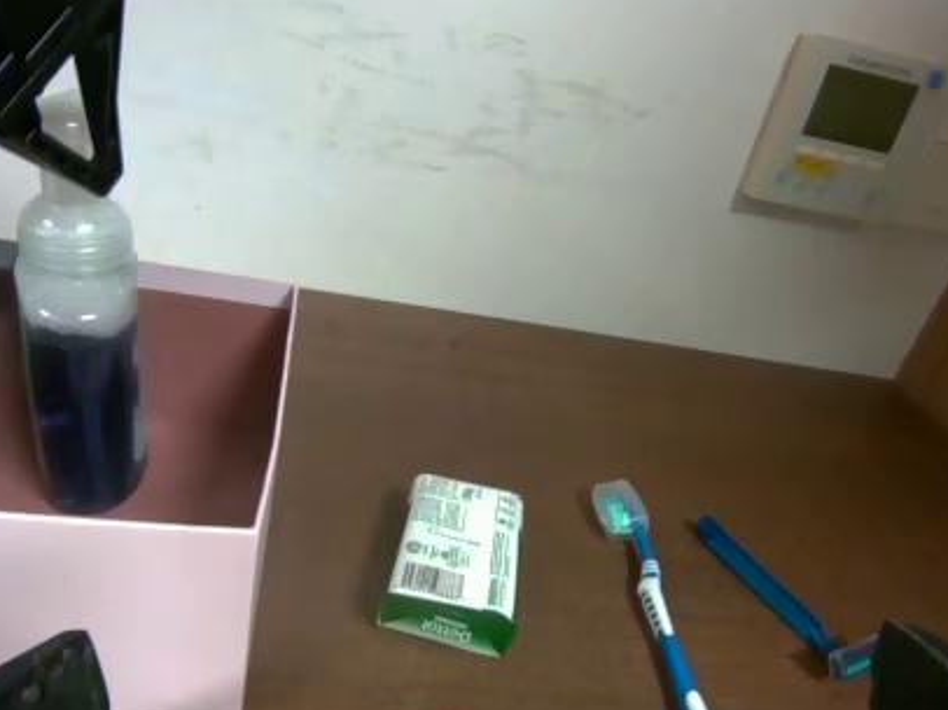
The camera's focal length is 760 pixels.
(1) Should an alarm that triggers when the dark purple bottle @ (80, 398) is left of the gripper in the camera view stay silent?
Solution: no
(2) Which side of the photo is the dark purple bottle @ (80, 398) not on, left or right?
Solution: right
